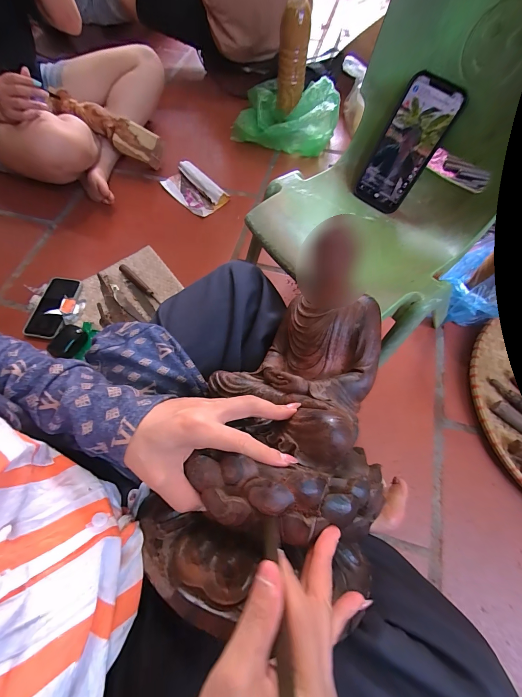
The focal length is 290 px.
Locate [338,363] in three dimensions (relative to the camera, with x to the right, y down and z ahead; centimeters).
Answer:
(8.5, 1.7, 32.5)

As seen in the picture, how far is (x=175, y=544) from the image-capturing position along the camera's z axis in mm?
249

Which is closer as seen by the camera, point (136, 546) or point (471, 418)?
point (136, 546)

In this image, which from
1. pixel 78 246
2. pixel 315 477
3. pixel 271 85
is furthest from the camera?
pixel 271 85

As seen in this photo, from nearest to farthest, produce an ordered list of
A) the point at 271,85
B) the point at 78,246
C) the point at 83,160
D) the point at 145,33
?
1. the point at 83,160
2. the point at 78,246
3. the point at 271,85
4. the point at 145,33

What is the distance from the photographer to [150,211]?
0.792 meters

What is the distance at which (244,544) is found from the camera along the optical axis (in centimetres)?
24.3

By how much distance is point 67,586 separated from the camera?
0.679ft

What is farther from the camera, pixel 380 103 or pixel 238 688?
pixel 380 103

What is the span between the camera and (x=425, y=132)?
405 millimetres

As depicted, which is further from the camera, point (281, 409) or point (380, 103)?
point (380, 103)

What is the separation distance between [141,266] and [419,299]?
2.046ft

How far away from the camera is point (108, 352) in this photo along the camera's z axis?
350mm

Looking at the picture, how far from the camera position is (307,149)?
0.880m

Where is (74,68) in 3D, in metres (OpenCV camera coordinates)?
(-0.519, -0.778, 0.816)

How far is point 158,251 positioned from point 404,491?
76.2 cm

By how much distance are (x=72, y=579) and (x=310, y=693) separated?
0.563 feet

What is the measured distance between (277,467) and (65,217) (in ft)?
2.923

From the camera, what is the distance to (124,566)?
0.790ft

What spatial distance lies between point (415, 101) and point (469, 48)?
0.066 metres

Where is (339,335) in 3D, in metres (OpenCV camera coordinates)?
(0.084, -0.014, 0.317)

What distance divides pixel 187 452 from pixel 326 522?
0.393 feet

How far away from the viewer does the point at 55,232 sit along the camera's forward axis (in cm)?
76.5
